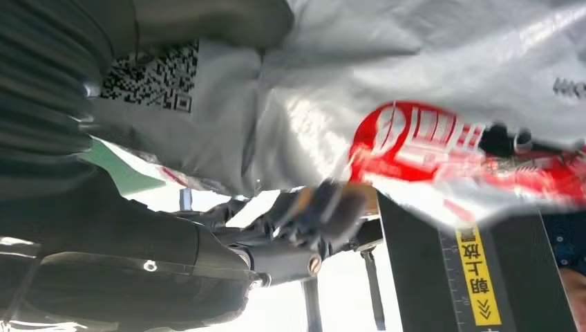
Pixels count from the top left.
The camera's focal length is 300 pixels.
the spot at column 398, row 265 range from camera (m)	0.31
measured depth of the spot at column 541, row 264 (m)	0.28
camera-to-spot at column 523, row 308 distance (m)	0.28
